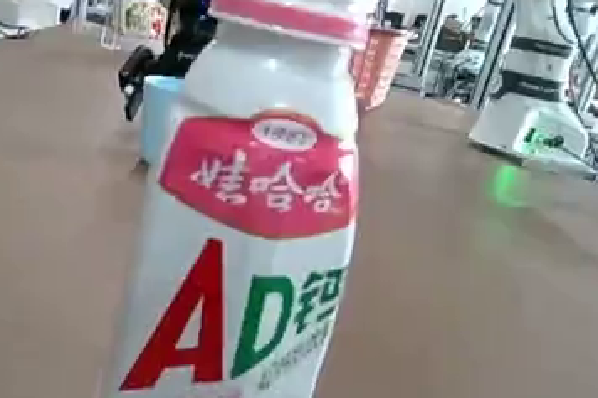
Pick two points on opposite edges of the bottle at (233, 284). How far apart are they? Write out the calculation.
True span ≈ 5.6 cm
Endpoints: (136, 262), (339, 308)
Span in the image = √((339 - 136)² + (308 - 262)²) = 208 px
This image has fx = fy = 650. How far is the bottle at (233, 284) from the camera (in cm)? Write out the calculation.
Depth = focal length · true span / span in the image = 650 · 5.6 / 208 = 17.5 cm
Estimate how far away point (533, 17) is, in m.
1.137
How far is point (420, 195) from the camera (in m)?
0.778
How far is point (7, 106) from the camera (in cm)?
77.8
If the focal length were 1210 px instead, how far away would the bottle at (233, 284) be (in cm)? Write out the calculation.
Depth = focal length · true span / span in the image = 1210 · 5.6 / 208 = 32.6 cm
